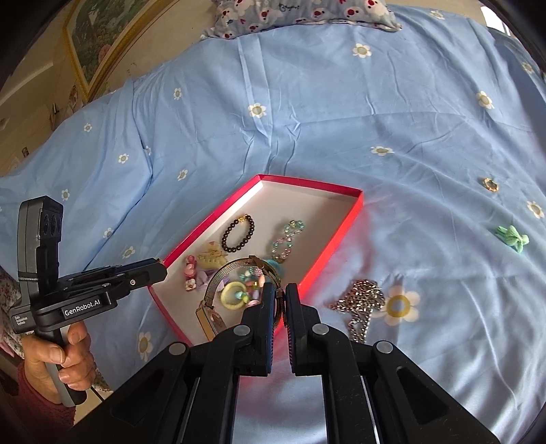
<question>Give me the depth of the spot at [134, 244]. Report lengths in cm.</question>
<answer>Depth: 46.7 cm.</answer>
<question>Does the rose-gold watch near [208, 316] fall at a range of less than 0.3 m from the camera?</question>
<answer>Yes.</answer>
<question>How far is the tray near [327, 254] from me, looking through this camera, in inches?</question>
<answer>The tray near [327, 254] sits about 9.1 in away.</answer>
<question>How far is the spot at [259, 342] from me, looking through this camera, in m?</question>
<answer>I'd estimate 0.071 m.</answer>
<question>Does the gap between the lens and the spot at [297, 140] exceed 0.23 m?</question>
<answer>Yes.</answer>
